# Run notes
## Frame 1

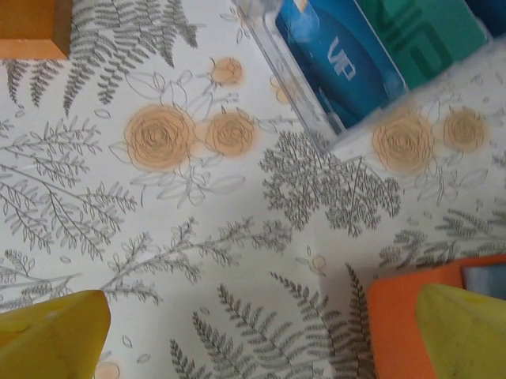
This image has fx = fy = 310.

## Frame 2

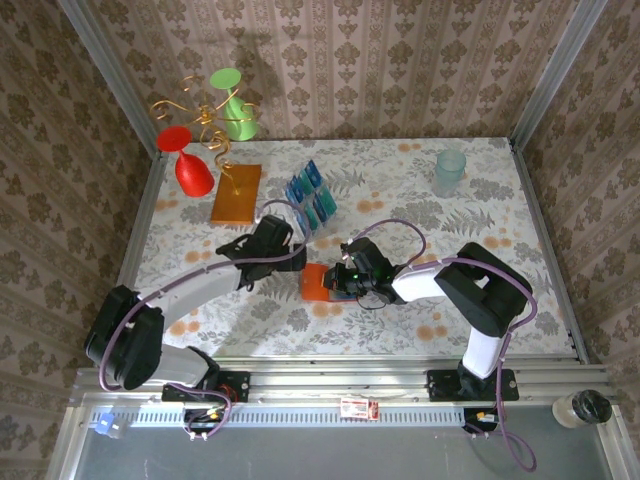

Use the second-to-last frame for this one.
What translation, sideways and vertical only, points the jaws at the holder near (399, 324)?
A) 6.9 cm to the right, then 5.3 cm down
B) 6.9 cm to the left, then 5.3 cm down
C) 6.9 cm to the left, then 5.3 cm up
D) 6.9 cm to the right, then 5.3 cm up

A

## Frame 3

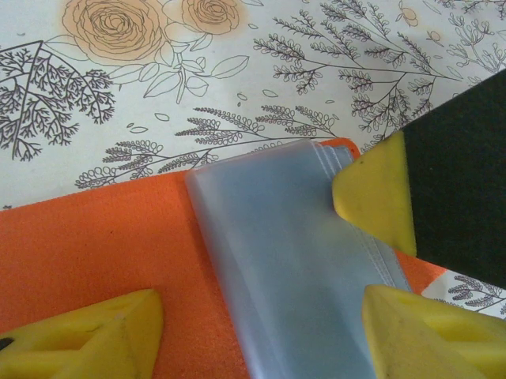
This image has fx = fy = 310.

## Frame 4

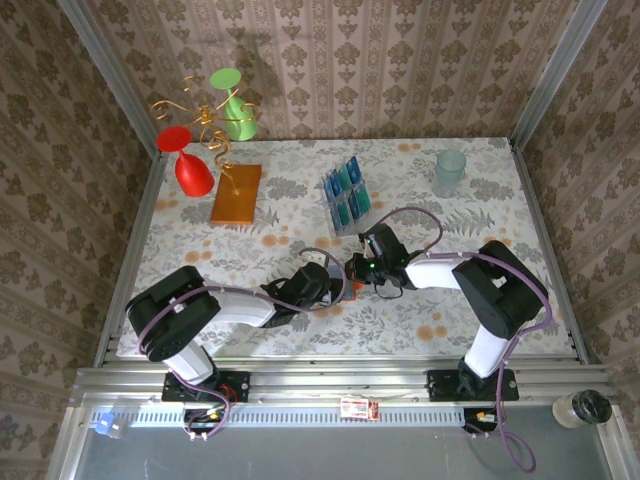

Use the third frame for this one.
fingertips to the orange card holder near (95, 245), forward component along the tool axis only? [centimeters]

1.0 cm

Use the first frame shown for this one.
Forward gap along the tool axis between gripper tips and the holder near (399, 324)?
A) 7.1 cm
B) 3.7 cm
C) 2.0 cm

B

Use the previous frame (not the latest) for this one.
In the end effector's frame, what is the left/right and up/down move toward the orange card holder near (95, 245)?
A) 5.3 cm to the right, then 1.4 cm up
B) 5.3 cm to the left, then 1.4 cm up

B

